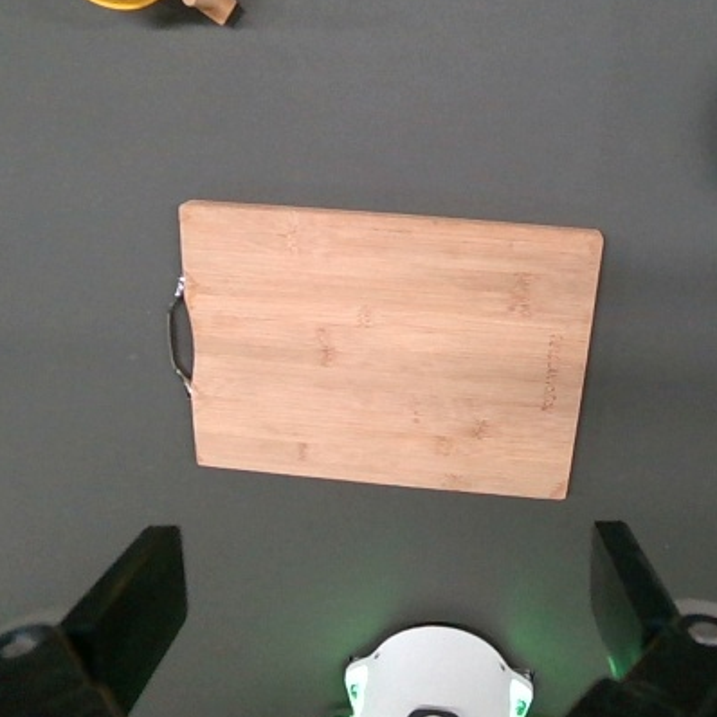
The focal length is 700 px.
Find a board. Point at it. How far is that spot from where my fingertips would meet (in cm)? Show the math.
Where the fingertips would meet: pixel (390, 568), depth ≈ 16.4 cm
Board: pixel (395, 350), depth ≈ 57.2 cm
Ahead = object depth - fingertip depth = 57.2 - 16.4 = 40.8 cm
Right of the fingertips ≈ -2.1 cm
Down from the fingertips ≈ -2.5 cm
Distance = √(ahead² + right² + down²) = √(40.8² + (-2.1)² + (-2.5)²) = 40.9 cm
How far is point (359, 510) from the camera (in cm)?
63.6
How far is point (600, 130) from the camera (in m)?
0.515
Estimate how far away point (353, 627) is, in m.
0.681
